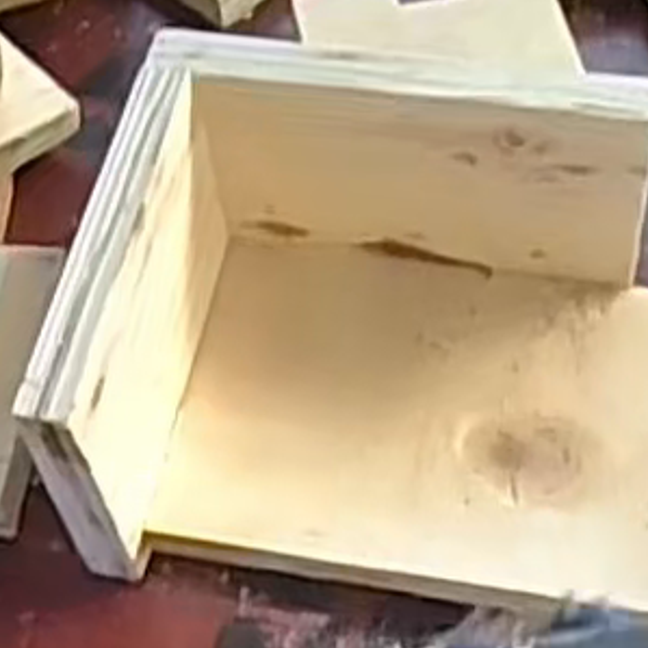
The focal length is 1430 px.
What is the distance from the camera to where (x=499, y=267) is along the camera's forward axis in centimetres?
44.0

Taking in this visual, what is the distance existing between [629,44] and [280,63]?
173 millimetres

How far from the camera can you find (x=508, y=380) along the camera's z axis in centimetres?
42.3

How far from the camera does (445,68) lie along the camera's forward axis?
1.278 feet

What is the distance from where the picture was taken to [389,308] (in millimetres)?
440

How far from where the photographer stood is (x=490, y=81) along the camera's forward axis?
0.382 meters

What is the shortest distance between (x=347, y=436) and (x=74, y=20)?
0.213 meters

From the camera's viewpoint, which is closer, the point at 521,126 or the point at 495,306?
the point at 521,126

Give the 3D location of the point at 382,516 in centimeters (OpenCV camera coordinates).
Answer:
(1.7, 5.4, 40.3)

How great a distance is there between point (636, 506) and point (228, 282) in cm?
14.3

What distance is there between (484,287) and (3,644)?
0.577 feet

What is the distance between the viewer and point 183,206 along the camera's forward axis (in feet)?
1.313

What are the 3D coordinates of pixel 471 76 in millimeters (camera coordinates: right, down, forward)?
(40, -67, 385)

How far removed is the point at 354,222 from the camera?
44.5cm

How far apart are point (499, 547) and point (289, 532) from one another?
0.059 meters

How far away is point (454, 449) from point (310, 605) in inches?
2.36

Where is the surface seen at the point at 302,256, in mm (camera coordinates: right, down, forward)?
(-7, -21, 453)

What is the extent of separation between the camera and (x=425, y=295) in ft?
1.448

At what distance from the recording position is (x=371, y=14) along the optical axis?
49.7 cm
